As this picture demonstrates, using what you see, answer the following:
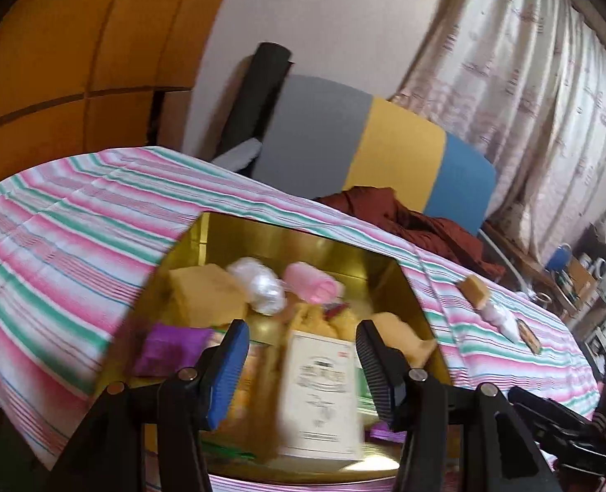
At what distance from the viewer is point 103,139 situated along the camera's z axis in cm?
60.2

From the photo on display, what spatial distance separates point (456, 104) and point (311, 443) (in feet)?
4.766

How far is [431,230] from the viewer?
69.0cm

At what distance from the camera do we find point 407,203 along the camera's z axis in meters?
1.037

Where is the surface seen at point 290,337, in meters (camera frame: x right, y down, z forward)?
(-0.009, 0.067, 0.179)

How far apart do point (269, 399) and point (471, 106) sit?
4.895 feet

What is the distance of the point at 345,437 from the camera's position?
0.386 feet

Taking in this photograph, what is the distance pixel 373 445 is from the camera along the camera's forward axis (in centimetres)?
16.0

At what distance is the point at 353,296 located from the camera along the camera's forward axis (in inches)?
12.94

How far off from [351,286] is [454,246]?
0.508 metres

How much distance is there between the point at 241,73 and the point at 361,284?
124.2cm

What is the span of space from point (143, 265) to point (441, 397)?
0.307 meters

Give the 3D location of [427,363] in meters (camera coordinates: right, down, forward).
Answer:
(0.127, 0.118, 0.216)

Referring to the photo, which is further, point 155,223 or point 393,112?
point 393,112

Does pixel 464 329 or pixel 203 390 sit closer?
pixel 203 390

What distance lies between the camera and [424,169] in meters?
0.990

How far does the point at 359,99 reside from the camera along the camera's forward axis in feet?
3.054

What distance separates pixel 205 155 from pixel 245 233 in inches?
47.09

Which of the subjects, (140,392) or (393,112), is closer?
(140,392)

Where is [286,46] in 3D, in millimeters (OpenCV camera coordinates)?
(-78, -989, 970)

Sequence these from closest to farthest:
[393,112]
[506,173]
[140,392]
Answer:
[140,392]
[393,112]
[506,173]

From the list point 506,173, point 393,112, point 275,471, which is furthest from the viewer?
point 506,173

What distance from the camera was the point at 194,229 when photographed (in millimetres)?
278
